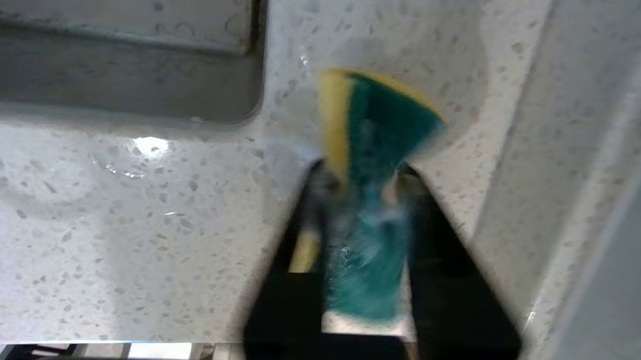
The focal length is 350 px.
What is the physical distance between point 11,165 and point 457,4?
16.8cm

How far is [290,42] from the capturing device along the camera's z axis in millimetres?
121

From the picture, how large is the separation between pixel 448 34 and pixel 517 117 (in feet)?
0.146

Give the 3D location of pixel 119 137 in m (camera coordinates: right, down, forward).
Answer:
(-0.072, -0.015, 0.128)

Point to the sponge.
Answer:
[370, 150]

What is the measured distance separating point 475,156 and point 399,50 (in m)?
0.055

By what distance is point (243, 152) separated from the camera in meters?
0.134

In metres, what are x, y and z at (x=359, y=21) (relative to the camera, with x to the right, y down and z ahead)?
(0.013, -0.055, 0.121)

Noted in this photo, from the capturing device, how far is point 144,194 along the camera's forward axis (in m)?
0.136

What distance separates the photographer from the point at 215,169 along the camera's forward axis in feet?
0.445

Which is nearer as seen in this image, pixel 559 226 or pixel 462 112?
pixel 559 226

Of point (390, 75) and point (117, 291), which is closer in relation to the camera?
point (390, 75)

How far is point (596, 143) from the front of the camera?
0.105m

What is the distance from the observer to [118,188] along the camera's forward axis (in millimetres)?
134

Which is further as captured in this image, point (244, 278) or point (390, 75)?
point (244, 278)

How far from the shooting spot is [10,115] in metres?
0.123

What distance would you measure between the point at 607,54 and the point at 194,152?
0.141m

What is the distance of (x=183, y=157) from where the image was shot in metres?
0.133
